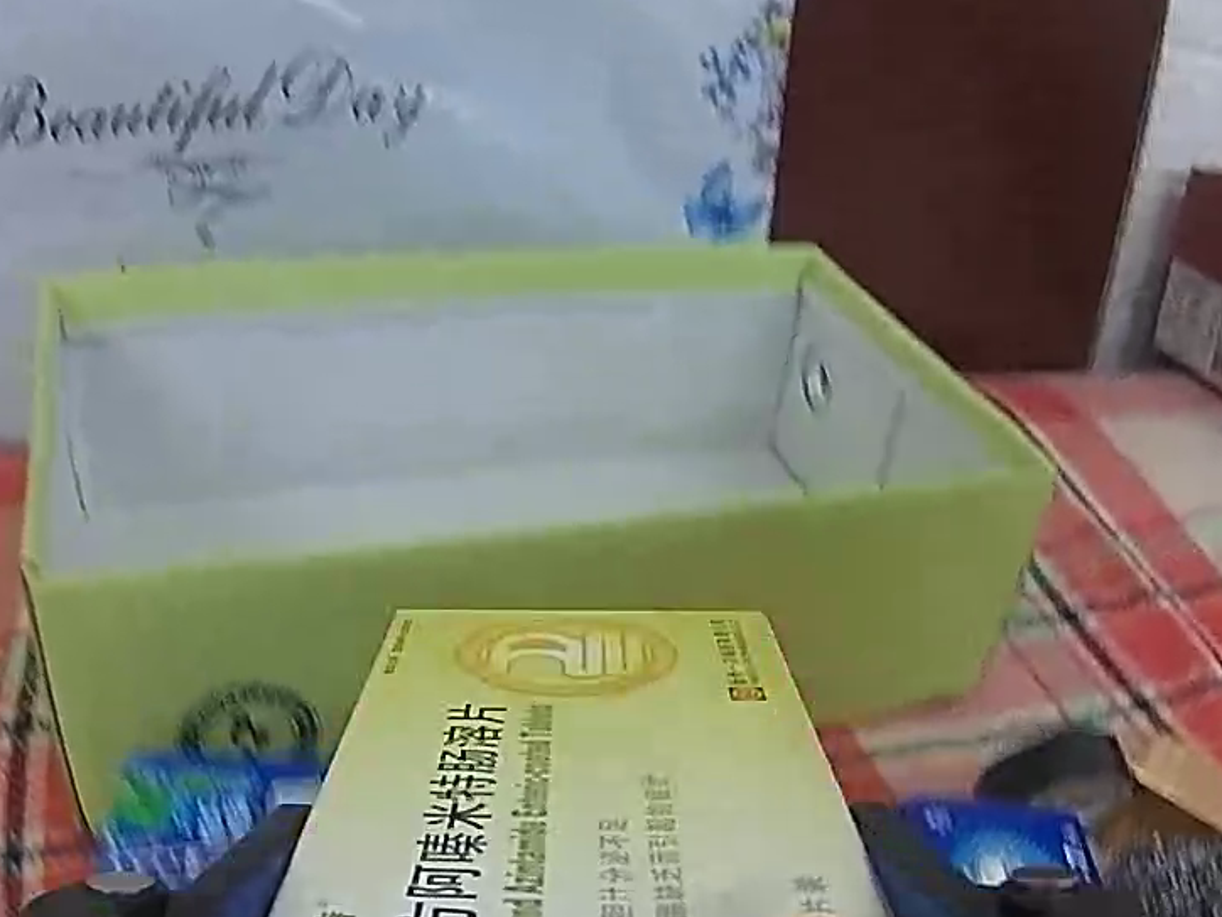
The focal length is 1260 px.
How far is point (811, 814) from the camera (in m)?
0.131
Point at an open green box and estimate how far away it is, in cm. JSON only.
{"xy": [534, 539], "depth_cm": 28.9}
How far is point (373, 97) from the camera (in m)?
0.451
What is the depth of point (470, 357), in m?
0.431
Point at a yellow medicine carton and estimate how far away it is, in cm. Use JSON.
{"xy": [579, 846], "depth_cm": 12.5}
